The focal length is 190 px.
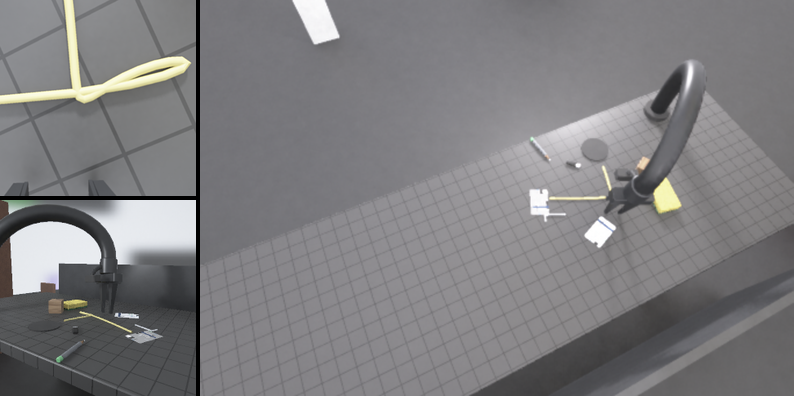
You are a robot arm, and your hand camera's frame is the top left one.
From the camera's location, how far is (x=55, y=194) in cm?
11.9

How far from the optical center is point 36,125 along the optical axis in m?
0.117

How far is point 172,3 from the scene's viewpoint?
124 millimetres

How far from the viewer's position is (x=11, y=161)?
116mm

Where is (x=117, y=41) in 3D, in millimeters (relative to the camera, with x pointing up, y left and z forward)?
(33, -10, 121)

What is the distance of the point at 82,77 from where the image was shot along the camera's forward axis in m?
0.120

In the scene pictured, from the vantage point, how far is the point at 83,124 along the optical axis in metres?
0.120

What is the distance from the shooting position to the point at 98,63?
12.0 cm

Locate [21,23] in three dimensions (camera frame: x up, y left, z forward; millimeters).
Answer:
(46, 47, 114)

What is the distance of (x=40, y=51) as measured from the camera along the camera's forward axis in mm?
116

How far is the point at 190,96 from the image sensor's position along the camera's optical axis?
0.127m
